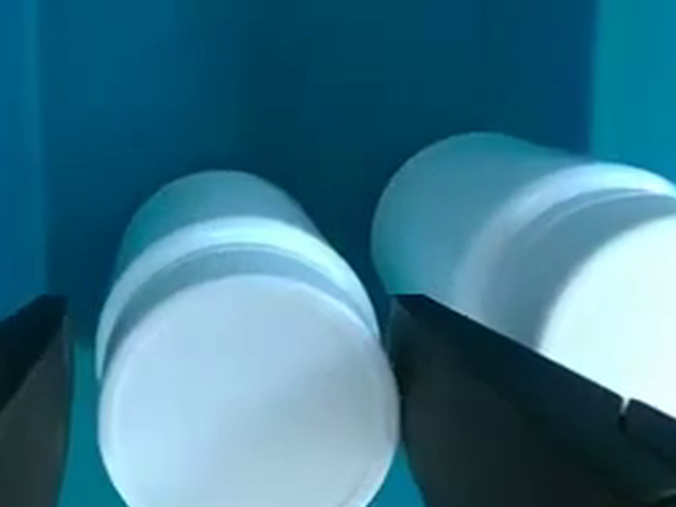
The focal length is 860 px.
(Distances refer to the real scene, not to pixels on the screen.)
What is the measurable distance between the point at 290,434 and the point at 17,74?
94 millimetres

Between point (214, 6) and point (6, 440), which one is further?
point (214, 6)

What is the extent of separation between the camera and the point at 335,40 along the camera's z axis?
16.3cm

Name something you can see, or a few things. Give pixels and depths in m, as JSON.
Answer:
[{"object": "upright pill bottle", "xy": [240, 358], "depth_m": 0.096}]

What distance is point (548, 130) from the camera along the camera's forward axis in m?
0.175

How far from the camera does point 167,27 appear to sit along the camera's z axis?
15.6 cm

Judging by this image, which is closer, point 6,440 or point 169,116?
point 6,440

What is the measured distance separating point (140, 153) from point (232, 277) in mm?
74

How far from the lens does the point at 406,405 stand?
0.102m

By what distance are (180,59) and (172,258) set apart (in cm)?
6.7

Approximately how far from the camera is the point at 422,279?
0.141 meters

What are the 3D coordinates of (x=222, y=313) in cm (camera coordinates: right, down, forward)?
(-1.3, 0.7, 9.5)

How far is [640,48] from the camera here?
175 mm

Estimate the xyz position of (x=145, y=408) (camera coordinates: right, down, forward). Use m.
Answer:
(-0.022, 0.018, 0.096)

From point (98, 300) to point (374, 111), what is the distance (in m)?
0.065

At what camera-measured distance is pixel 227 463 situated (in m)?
0.098

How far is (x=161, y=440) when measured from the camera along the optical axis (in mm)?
96

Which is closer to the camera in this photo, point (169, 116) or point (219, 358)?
point (219, 358)
